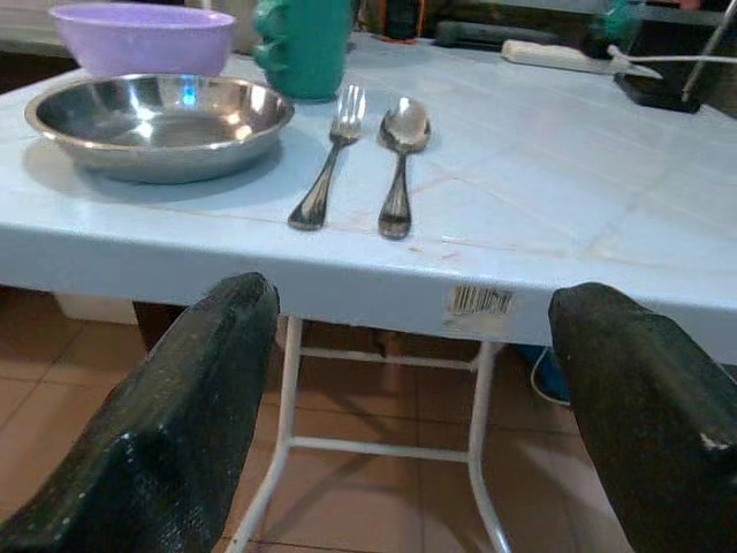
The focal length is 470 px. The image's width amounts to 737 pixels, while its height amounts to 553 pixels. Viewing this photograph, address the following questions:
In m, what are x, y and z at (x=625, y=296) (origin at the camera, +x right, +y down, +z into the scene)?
(0.049, 0.005, 0.088)

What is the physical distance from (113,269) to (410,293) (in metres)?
0.15

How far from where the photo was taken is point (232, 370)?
0.235 feet

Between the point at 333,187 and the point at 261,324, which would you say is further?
the point at 333,187

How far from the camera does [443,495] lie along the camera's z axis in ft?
2.86

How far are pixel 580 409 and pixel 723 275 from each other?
22.7 centimetres

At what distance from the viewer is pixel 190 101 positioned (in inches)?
13.88

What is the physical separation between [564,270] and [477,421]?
0.61 m

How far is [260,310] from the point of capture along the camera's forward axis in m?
0.09

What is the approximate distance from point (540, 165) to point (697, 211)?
11.0cm

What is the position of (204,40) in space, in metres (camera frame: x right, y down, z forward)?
(-0.126, -0.175, 0.353)

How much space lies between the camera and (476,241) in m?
0.26

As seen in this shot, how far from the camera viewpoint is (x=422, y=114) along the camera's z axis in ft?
1.16

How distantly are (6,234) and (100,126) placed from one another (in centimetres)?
11.4

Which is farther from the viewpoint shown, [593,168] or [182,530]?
[593,168]

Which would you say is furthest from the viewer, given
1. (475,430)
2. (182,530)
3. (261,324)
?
(475,430)

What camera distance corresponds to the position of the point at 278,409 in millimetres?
984

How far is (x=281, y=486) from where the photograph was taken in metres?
0.86

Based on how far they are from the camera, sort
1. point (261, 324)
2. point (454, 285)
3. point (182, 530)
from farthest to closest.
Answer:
point (454, 285) → point (261, 324) → point (182, 530)

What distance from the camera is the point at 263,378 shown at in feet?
0.30

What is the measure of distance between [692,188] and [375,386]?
2.682 feet

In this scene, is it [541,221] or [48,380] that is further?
[48,380]

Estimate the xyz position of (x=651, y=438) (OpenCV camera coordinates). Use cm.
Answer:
(4.0, 2.4, 6.5)
